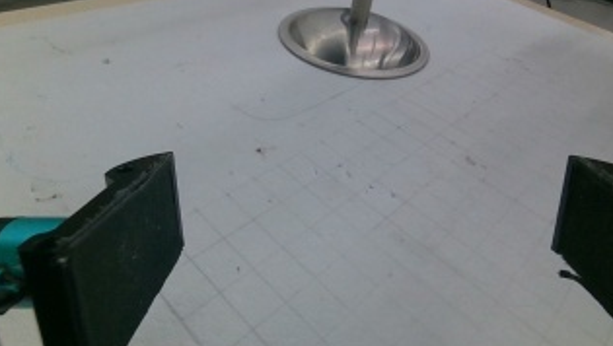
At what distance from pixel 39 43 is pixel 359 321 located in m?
0.326

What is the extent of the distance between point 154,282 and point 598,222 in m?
0.087

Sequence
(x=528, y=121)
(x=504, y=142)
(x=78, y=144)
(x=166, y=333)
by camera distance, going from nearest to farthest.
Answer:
(x=166, y=333) < (x=78, y=144) < (x=504, y=142) < (x=528, y=121)

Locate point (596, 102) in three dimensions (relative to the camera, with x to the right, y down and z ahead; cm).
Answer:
(27.7, -6.8, 38.6)

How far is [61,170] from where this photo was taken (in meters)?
0.245

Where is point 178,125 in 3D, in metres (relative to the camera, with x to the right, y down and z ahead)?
(-0.086, -0.032, 0.285)

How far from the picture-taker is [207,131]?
0.285 metres

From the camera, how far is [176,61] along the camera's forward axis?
0.346 meters

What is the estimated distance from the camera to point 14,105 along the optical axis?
0.281 m

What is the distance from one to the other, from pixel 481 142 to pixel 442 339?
6.64 inches

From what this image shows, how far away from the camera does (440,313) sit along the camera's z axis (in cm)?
20.5

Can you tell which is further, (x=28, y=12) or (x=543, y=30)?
(x=543, y=30)

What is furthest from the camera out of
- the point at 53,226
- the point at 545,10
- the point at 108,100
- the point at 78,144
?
the point at 545,10

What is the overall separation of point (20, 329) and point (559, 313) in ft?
0.812

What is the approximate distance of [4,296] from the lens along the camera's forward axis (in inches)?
2.50

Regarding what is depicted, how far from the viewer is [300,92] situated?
333 mm

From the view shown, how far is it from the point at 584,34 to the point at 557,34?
51 mm

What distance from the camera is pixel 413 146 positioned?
0.983ft

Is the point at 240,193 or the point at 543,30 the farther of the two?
the point at 543,30

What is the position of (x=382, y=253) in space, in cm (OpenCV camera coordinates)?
(4.1, 4.3, 22.7)

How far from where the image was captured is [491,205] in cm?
26.4

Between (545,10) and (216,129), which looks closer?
(216,129)

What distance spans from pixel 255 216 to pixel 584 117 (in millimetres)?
313
